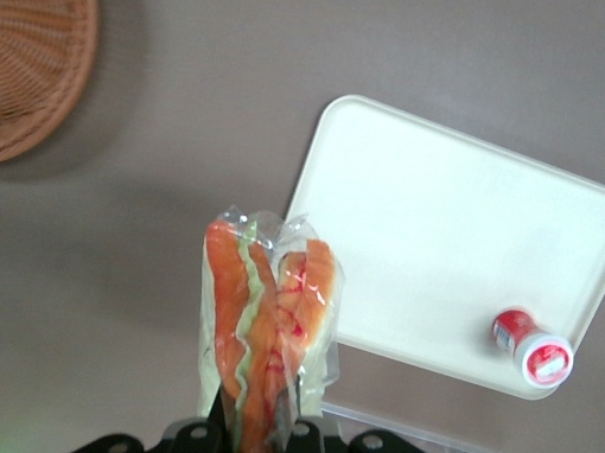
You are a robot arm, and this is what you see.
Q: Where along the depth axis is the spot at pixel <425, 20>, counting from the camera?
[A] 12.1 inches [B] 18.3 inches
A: [B] 18.3 inches
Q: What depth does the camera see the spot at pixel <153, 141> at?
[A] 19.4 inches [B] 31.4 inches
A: [A] 19.4 inches
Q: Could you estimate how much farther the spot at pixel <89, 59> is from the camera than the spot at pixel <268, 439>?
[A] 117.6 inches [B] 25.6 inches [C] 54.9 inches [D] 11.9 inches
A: [D] 11.9 inches
